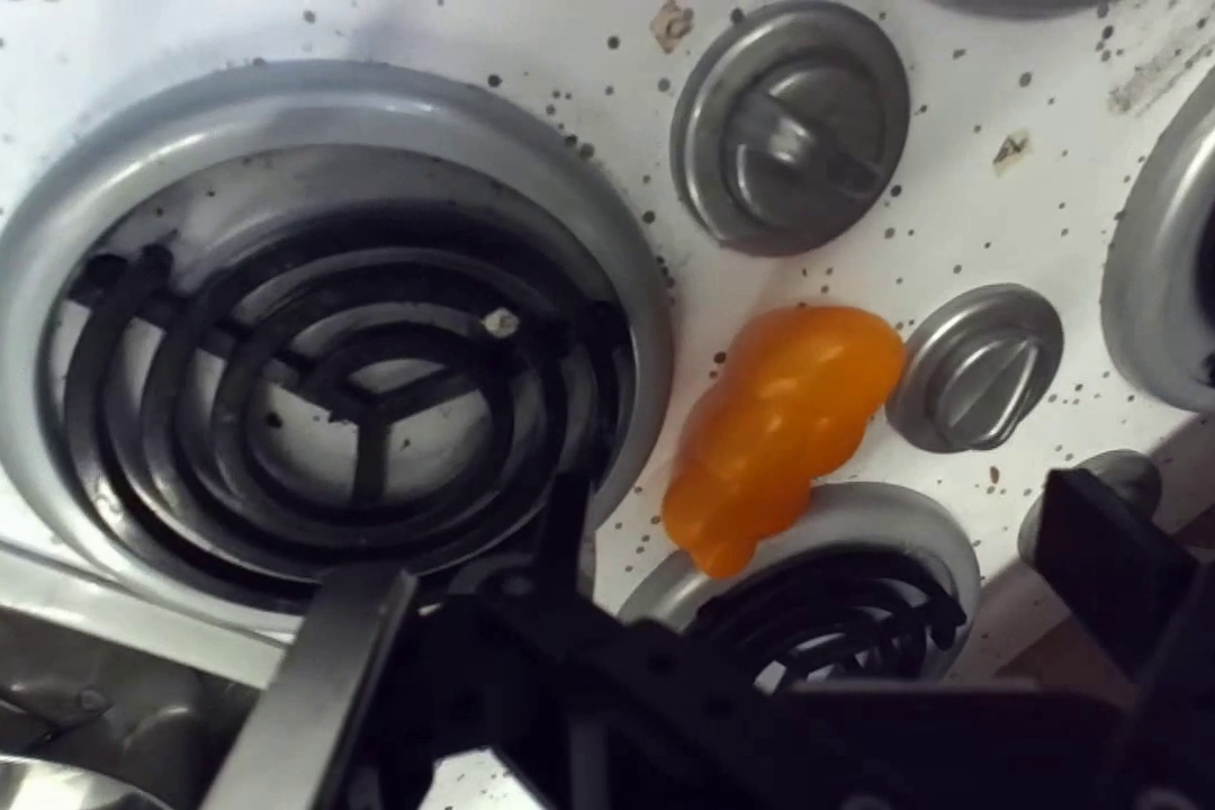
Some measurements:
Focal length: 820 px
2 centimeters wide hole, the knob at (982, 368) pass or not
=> No.
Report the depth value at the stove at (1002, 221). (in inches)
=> 8.2 inches.
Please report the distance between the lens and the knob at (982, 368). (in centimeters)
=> 22.2 centimeters.
